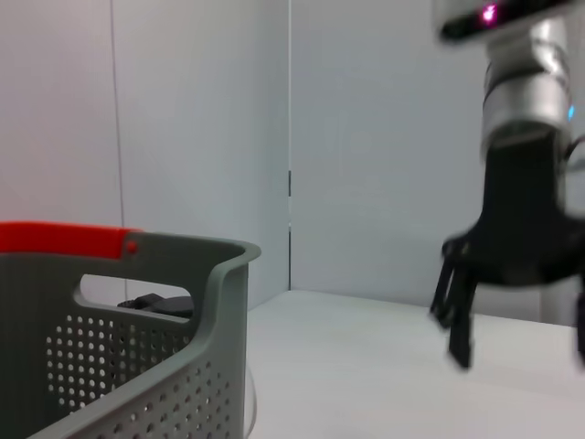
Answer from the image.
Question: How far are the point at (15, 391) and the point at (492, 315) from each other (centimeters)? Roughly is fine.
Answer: approximately 65 cm

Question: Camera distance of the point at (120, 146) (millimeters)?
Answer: approximately 581 mm

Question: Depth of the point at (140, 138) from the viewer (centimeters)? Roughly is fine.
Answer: approximately 61 cm

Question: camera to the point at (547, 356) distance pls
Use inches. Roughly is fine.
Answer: approximately 26 in

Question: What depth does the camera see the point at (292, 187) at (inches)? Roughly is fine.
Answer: approximately 37 in

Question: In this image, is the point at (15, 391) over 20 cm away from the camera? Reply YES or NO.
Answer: YES

